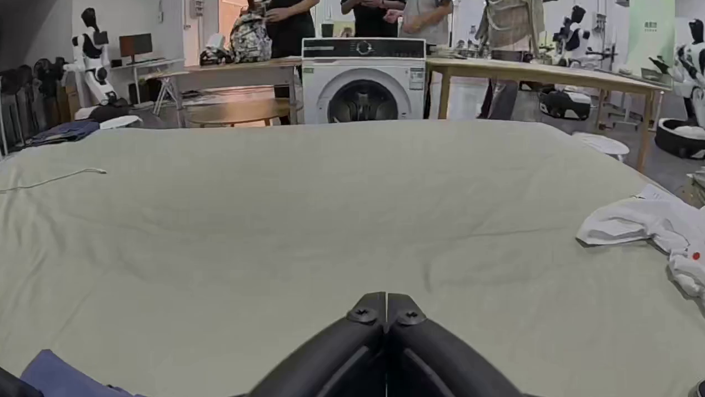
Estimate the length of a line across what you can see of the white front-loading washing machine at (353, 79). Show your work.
Real span ≈ 58.4 cm
Edges: (302, 80), (425, 79)
Span in pixels = sqrt((425 - 302)^2 + (80 - 79)^2) = 123 px
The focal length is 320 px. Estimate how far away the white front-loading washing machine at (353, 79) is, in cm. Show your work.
Distance from the camera = focal length * real span / span in pixels = 320 * 58.4 / 123 = 151.9 cm
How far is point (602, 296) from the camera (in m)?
0.289
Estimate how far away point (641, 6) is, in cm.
349.5
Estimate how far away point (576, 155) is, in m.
0.731
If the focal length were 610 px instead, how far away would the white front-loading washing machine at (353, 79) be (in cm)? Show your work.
Distance from the camera = focal length * real span / span in pixels = 610 * 58.4 / 123 = 289.6 cm
